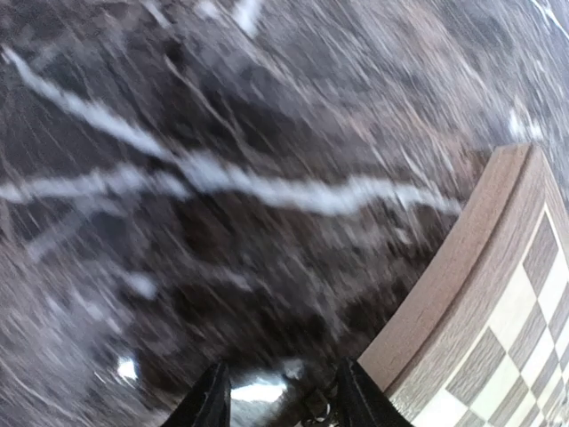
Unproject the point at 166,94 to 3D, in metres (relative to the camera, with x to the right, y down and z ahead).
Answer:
(-0.034, -0.037, 0.085)

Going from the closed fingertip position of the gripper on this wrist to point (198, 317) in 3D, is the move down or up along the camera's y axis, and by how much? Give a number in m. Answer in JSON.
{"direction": "up", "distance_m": 0.021}

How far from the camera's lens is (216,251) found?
9.2cm

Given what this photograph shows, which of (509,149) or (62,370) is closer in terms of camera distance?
(62,370)

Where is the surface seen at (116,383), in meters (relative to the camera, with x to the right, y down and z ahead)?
(-0.056, 0.059, 0.086)

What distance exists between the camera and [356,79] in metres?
0.10

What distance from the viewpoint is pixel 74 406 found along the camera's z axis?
0.08 m

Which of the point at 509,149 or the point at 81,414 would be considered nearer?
the point at 81,414

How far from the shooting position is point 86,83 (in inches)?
3.07

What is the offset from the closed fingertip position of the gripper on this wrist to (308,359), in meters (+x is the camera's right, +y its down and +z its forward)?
(0.009, -0.001, 0.011)

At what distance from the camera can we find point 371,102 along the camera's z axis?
0.10m

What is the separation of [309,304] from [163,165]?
6.6cm

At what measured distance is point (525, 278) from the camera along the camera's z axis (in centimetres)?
9.3

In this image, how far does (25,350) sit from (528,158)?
0.21 m

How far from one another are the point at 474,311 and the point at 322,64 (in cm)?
10.1

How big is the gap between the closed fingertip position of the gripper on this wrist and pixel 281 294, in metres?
0.03

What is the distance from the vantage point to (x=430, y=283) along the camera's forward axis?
0.10m

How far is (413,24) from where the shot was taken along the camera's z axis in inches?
4.24

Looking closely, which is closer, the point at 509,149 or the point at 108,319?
the point at 108,319

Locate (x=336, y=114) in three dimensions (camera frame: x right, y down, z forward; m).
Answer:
(0.021, -0.035, 0.100)

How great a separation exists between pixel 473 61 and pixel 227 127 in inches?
5.03

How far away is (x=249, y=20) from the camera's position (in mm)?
90

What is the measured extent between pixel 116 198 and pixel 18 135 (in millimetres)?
44

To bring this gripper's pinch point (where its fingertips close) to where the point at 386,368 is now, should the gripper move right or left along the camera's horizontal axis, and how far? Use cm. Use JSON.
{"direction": "right", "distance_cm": 3.4}
